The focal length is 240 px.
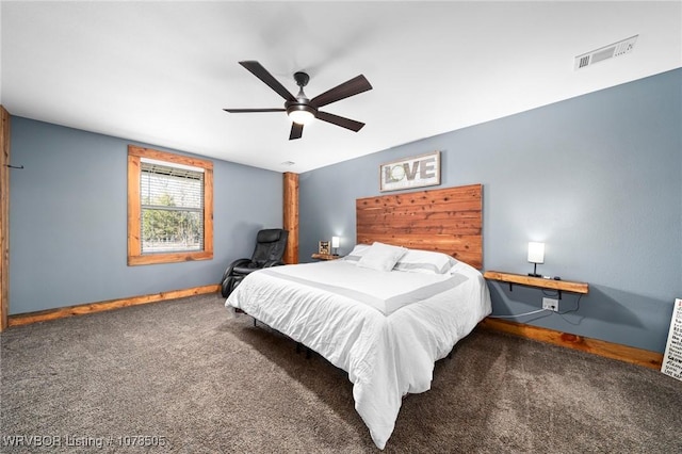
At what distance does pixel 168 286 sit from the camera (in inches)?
155

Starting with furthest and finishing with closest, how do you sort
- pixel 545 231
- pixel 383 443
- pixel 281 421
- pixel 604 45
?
pixel 545 231
pixel 604 45
pixel 281 421
pixel 383 443

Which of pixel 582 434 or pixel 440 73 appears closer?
pixel 582 434

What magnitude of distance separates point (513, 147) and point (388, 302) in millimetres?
2450

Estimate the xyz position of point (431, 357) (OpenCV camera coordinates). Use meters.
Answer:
(0.59, 0.86, 1.60)

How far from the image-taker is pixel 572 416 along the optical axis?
1.52 metres

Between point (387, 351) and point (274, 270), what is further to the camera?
point (274, 270)

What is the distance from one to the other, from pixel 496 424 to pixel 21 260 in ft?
16.2

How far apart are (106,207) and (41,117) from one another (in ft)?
3.85

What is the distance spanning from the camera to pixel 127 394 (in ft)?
5.51

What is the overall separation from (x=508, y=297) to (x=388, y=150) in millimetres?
2611

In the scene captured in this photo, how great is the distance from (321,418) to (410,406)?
590 millimetres

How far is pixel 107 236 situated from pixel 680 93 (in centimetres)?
630

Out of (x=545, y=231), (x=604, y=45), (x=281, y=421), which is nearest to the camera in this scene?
(x=281, y=421)

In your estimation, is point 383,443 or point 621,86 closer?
point 383,443

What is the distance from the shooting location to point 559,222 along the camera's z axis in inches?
98.2

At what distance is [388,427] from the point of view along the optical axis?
127 centimetres

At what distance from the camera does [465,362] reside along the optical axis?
2.13 metres

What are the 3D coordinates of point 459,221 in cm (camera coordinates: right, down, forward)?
(152, -8, 313)

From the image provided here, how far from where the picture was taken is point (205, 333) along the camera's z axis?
2.67 metres

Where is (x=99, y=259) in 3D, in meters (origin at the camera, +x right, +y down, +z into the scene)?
(-3.31, 0.45, 3.35)

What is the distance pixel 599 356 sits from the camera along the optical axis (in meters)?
2.25

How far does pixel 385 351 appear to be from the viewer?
1398 mm
